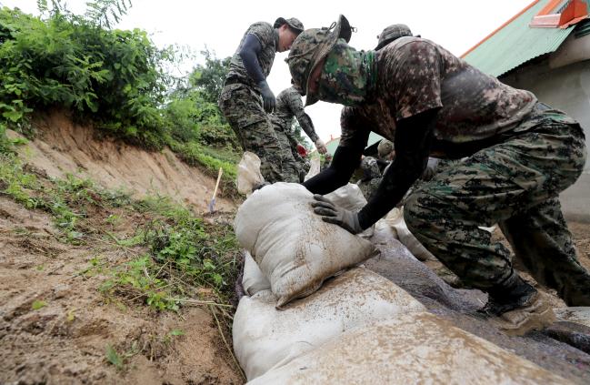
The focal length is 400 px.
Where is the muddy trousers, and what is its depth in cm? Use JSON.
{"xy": [253, 128], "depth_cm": 237.6}
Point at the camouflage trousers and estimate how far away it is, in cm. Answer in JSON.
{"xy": [509, 205], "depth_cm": 116.3}
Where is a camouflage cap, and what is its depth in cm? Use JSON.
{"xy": [314, 53], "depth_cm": 117.4}
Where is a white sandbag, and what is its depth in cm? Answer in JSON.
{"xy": [295, 241], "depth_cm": 117.8}
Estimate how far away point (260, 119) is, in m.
2.375
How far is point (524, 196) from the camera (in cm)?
117.3
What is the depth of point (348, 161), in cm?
152.9
